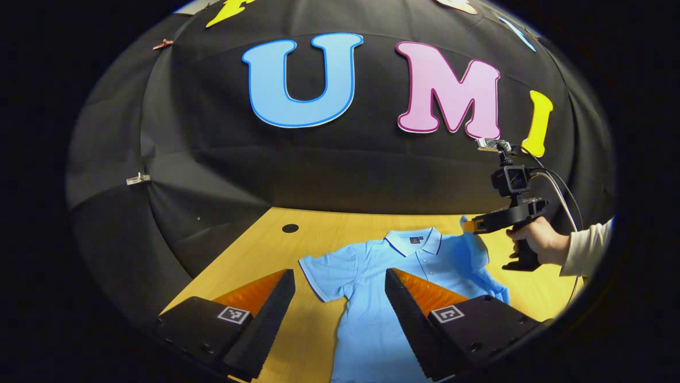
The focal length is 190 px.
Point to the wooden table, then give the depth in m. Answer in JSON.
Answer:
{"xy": [248, 254], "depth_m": 0.413}

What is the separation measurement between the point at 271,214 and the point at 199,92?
580 millimetres

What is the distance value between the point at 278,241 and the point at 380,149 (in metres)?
0.402

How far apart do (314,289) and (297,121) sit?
1.499ft

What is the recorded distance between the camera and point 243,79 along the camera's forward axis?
382 millimetres

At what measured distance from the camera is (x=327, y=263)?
40.4cm

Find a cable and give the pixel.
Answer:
(559,193)

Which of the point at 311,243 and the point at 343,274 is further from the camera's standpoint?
the point at 311,243

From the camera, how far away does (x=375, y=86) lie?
14.97 inches

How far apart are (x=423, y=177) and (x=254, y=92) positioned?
56.5 cm

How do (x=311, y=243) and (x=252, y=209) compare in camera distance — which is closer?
(x=311, y=243)

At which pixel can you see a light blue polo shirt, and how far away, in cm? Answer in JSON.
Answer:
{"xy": [375, 318], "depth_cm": 24.8}

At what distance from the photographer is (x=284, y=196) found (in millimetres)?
628

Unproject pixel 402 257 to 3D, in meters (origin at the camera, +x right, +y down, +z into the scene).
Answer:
(0.154, 0.183, 0.408)

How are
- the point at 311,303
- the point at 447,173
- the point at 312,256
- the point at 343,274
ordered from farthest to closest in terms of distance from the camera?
the point at 447,173 → the point at 312,256 → the point at 343,274 → the point at 311,303

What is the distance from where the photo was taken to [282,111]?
1.420ft

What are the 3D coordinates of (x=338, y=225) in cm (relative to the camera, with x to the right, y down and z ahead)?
(-0.4, 11.9, 56.7)

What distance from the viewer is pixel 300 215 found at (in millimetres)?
625

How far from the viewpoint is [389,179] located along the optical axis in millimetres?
534

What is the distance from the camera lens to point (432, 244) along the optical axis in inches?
17.26
